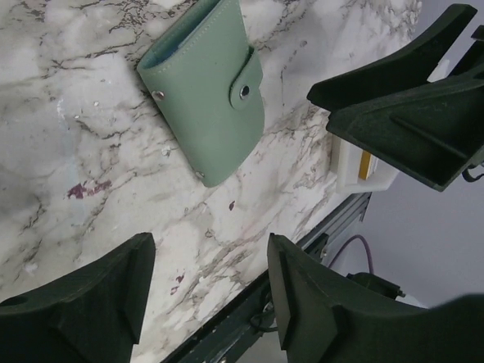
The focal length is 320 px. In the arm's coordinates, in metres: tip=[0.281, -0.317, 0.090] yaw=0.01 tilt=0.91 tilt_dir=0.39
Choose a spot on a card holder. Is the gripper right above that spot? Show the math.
Card holder: pixel (201, 73)
Spot straight below the gripper: (116, 188)
Offset right in the picture ≈ 0.055 m
Offset up in the picture ≈ 0.059 m
Picture right, in the arm's axes = (cos(yaw), sin(yaw)) = (cos(0.01), sin(0.01)) = (1.000, 0.010)
Picture up, in the arm's axes = (-sin(yaw), cos(yaw)) = (-0.010, 1.000)
Move = offset right * picture right + offset up * picture up = 0.055 * (1.000, 0.010) + 0.059 * (-0.010, 1.000) = (0.054, 0.060) m
New position = tip + move = (0.281, -0.317) + (0.054, 0.060) = (0.335, -0.257) m
Distance to move = sqrt(0.054^2 + 0.060^2) = 0.081 m
Lined up (within 0.02 m)? 0.081 >= 0.02, so no
